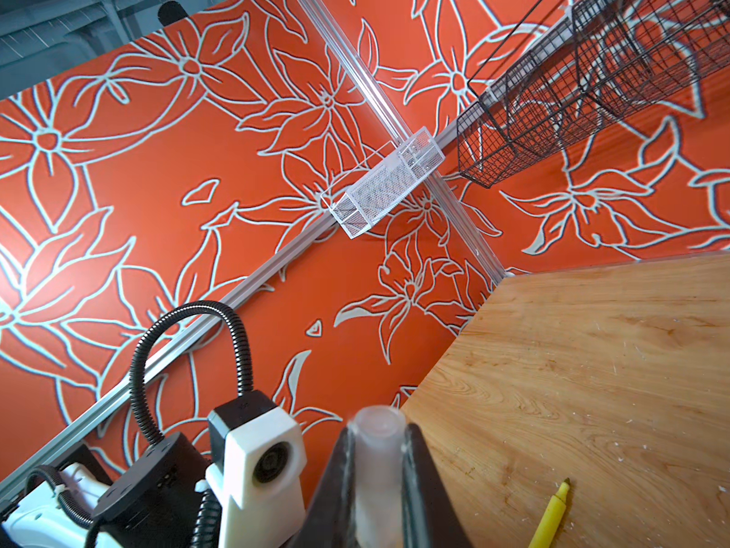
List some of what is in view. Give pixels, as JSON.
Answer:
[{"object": "clear cap", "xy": [377, 462]}]

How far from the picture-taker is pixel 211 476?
171 millimetres

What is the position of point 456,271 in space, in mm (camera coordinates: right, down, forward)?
(258, -8, 857)

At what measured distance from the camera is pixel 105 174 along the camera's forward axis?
615mm

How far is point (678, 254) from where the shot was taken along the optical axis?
0.500 metres

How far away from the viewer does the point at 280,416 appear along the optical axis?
0.543 ft

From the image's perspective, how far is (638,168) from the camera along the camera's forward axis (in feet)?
1.549

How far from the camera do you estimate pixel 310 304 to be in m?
0.717

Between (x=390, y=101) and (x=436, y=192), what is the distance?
0.828ft

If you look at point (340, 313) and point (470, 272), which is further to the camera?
point (470, 272)

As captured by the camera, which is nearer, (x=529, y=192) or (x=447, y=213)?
(x=529, y=192)

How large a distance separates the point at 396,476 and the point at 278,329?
650 mm

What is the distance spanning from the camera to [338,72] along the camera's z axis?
794mm

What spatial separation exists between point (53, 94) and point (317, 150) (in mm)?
498

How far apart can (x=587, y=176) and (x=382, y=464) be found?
0.653m

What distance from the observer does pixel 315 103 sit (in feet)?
2.515

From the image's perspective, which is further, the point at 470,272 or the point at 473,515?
the point at 470,272

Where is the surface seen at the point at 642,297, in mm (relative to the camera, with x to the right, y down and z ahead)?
(443, 34, 469)
